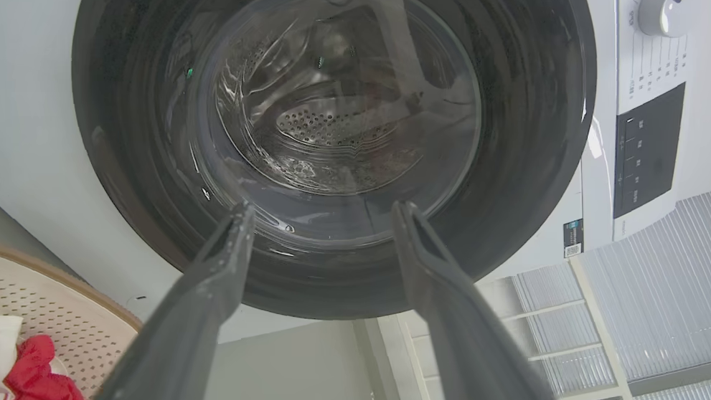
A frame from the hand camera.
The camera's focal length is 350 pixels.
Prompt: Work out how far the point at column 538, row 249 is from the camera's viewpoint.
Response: 49.7cm

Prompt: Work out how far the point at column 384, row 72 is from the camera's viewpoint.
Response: 37.8cm

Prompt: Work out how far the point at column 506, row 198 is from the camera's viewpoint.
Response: 38.9cm

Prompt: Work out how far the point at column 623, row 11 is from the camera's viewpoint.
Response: 33.0cm

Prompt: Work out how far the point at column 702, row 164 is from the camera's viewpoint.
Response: 48.3cm

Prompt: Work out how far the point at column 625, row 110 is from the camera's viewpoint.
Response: 39.1cm

